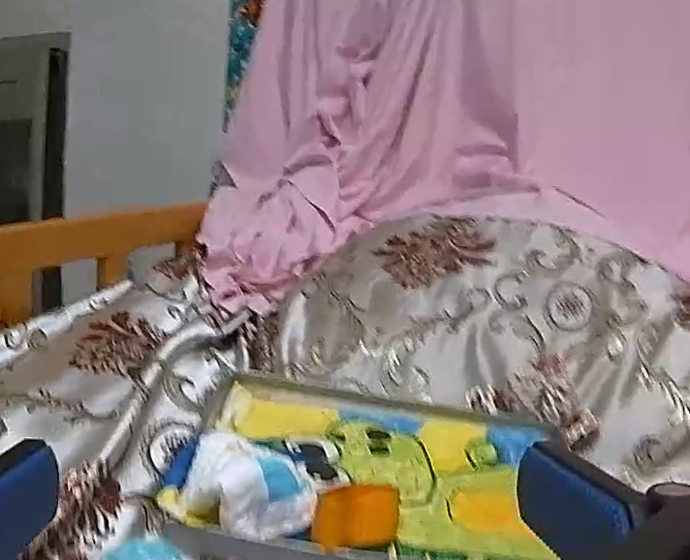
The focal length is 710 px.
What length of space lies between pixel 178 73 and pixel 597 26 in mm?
917

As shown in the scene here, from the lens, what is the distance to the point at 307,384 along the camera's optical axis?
2.451 feet

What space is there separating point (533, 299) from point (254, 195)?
56.1 centimetres

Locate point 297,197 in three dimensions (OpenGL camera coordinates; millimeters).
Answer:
(-79, 140, -1212)

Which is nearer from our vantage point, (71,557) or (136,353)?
(71,557)

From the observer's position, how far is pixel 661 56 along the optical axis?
1.103 meters

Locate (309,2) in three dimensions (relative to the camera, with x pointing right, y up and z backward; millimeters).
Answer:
(-63, 542, -1337)

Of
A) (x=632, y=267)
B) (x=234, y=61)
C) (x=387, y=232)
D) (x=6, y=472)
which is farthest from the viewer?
(x=234, y=61)

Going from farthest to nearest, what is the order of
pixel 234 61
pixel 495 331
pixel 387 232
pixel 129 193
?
1. pixel 129 193
2. pixel 234 61
3. pixel 387 232
4. pixel 495 331

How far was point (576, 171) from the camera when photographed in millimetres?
1143

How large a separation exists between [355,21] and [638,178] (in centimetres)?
60.8

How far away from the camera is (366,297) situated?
34.75 inches

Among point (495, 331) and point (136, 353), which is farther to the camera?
point (495, 331)

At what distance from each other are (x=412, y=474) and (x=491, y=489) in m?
0.079

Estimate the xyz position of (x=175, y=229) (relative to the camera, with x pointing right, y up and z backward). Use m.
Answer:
(-0.263, 0.079, -1.103)

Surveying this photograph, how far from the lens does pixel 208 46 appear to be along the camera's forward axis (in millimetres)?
1521

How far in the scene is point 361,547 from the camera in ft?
1.771

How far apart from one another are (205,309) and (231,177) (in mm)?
480

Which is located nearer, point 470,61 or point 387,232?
point 387,232

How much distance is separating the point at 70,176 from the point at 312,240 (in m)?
0.886

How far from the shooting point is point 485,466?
2.312 ft

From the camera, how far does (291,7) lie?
1.347 m

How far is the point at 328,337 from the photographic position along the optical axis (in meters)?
0.838
